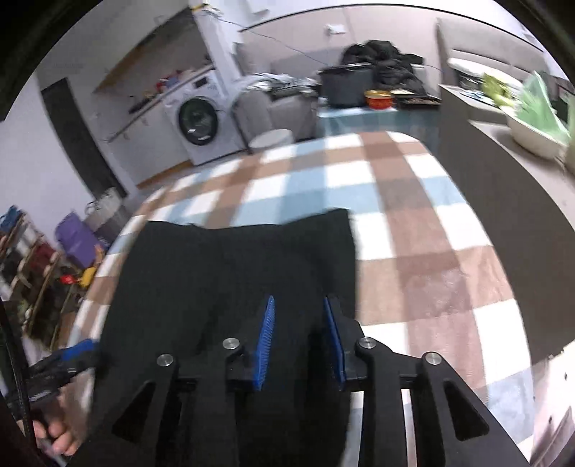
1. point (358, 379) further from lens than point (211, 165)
No.
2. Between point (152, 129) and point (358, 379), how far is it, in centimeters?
Just about 308 centimetres.
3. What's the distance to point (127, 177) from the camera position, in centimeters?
250 centimetres from the camera.
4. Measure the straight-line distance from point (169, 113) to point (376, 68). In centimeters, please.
Just about 214 centimetres.
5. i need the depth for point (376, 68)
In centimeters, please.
That's 77 centimetres.
